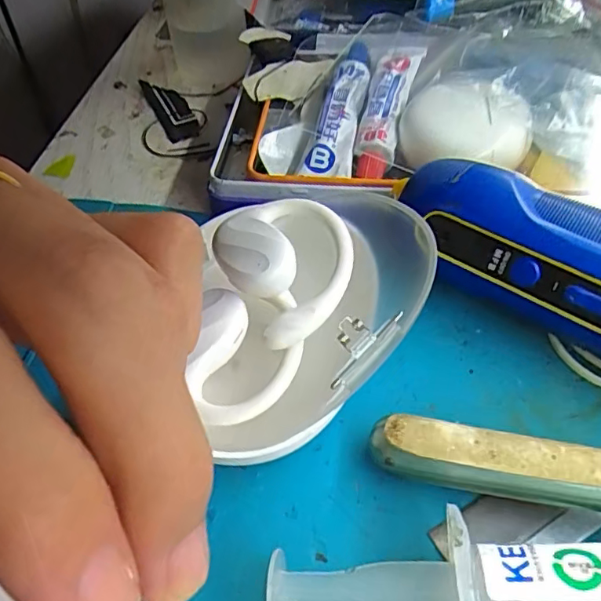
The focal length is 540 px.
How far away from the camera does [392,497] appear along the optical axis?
0.13m

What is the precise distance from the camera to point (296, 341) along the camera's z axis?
141mm

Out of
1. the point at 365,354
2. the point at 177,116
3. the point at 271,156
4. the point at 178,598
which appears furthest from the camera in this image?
the point at 177,116

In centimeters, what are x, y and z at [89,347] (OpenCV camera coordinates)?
(-2.9, 0.6, 7.5)

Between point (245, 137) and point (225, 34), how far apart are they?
0.05m

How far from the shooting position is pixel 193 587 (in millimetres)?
91

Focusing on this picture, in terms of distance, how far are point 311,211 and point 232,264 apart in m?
0.03

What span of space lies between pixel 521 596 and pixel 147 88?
0.823 ft

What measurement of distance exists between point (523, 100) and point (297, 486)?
163 mm

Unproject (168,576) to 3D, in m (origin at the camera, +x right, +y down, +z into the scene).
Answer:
(-0.021, 0.044, 0.087)

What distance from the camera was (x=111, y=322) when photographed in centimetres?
7.5

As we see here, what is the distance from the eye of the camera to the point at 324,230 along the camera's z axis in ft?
0.52

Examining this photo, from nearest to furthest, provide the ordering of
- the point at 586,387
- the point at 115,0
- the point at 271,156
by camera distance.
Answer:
the point at 586,387, the point at 271,156, the point at 115,0

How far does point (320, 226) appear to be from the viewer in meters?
0.16

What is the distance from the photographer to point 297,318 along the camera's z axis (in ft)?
0.46

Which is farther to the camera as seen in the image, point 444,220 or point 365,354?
point 444,220

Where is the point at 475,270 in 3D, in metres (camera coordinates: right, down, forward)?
(0.047, -0.008, 0.146)

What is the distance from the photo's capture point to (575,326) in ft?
0.45

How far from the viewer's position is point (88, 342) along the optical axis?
0.07m

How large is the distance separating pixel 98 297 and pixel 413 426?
3.24 inches

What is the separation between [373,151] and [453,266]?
67mm

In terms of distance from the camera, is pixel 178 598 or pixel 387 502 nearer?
pixel 178 598

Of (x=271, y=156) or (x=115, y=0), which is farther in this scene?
(x=115, y=0)
